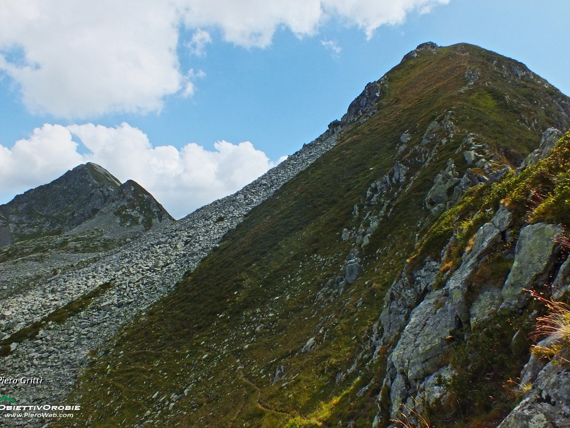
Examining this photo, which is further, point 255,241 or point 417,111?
point 417,111

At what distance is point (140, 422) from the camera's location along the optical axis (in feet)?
84.2

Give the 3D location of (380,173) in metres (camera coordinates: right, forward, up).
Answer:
(14.06, 47.13, 5.91)

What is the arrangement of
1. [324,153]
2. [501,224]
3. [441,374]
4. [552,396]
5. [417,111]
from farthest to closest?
1. [324,153]
2. [417,111]
3. [501,224]
4. [441,374]
5. [552,396]

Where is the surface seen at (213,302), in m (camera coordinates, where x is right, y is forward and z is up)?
(-9.01, 39.73, -11.16)

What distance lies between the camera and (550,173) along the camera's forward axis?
11986 mm

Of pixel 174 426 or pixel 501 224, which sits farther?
pixel 174 426

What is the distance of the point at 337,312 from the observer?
24693mm

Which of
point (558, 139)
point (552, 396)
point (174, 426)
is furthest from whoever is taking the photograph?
point (174, 426)

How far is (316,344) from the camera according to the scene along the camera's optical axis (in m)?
23.1

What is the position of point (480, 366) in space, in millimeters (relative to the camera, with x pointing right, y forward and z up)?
(5423, 8933, -4233)

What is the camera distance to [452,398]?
8.88 meters

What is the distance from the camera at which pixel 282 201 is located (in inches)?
2358

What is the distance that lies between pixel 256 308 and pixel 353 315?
49.0ft

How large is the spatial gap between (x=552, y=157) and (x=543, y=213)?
4.50 metres

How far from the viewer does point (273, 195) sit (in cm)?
6603

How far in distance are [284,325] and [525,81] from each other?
75.1m

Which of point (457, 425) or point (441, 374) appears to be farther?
point (441, 374)

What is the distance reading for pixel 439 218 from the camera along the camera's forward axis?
72.1 ft

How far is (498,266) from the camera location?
424 inches

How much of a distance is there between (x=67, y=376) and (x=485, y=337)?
4070cm

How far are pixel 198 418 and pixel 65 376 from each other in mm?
20686

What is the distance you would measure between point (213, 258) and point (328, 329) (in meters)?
31.8
